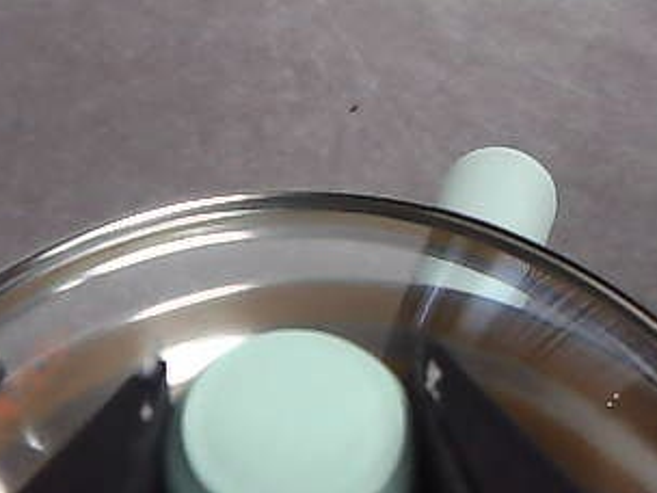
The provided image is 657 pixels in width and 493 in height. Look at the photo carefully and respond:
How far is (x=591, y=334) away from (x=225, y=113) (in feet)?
1.146

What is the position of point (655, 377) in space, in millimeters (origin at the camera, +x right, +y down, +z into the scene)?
(56, 22, 173)

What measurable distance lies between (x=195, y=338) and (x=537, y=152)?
1.096 ft

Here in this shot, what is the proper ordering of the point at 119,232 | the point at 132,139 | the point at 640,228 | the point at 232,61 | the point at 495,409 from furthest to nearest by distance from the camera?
the point at 232,61 > the point at 132,139 > the point at 640,228 > the point at 119,232 > the point at 495,409

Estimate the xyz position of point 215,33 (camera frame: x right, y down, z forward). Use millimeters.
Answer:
(-66, -124, 562)

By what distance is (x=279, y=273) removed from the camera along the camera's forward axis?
0.617 feet

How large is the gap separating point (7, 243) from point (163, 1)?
0.734 feet

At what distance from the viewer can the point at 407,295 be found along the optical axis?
0.187 meters

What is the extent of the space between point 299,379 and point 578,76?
1.452 ft

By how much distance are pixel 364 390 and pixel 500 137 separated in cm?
38.5

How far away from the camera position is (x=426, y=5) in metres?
0.583

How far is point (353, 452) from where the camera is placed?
4.37 inches

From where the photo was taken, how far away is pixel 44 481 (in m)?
0.091

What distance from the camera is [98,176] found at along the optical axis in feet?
1.524

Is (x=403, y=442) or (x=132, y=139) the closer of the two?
(x=403, y=442)

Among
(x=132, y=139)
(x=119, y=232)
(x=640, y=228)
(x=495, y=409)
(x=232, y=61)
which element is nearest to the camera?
(x=495, y=409)

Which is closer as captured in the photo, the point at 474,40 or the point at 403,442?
the point at 403,442

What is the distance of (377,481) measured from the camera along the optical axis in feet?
0.358

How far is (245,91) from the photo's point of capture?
518mm

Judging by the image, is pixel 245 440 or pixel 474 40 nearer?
pixel 245 440

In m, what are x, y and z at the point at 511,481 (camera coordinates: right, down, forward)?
(0.016, 0.021, 0.090)

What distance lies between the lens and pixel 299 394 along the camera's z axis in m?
0.115

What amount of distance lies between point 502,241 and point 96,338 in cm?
7.7
